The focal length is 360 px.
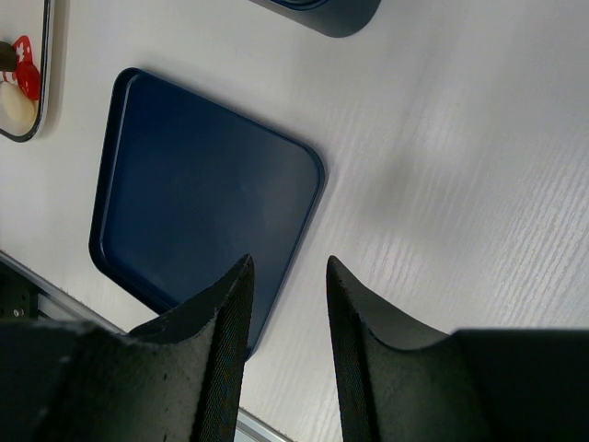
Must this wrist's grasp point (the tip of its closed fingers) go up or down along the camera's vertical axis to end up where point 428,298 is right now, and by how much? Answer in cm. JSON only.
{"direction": "down", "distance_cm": 3.0}

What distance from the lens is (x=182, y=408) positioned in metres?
0.060

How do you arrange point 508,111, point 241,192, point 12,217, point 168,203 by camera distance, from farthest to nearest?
point 12,217 > point 168,203 > point 241,192 > point 508,111

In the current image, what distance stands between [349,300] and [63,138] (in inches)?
13.47

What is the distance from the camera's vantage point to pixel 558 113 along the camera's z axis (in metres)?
0.173

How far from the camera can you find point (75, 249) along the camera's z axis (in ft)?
1.173

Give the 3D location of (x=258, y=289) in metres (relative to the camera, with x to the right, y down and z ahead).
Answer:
(-0.028, 0.052, 0.271)

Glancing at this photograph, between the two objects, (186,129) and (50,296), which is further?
(50,296)

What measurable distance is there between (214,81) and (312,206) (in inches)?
4.43

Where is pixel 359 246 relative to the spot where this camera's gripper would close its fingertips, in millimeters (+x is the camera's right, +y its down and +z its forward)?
(43, -2, 81)

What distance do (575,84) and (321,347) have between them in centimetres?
21.3

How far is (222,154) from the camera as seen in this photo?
0.850 feet

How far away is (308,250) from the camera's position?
246mm

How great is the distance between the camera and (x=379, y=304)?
0.095 meters

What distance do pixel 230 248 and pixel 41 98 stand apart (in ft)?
0.688

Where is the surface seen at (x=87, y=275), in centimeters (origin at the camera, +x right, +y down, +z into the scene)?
(-20.8, 5.5, 35.8)

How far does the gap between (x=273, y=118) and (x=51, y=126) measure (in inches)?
9.30

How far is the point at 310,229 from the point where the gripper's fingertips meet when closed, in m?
0.095

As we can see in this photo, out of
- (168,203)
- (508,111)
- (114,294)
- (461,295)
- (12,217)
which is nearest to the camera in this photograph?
(508,111)

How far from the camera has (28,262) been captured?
1.310 ft

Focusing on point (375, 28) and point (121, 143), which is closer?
point (375, 28)

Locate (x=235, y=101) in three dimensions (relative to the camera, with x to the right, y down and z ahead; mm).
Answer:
(-42, -81, 247)

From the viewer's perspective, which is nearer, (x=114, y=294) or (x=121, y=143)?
(x=121, y=143)

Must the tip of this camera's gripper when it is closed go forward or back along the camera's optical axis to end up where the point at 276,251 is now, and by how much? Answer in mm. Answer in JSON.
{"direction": "forward", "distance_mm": 108}

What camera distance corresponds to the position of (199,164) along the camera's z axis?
27.0 centimetres

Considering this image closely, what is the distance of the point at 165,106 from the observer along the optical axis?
0.272 m

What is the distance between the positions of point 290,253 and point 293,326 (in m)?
0.057
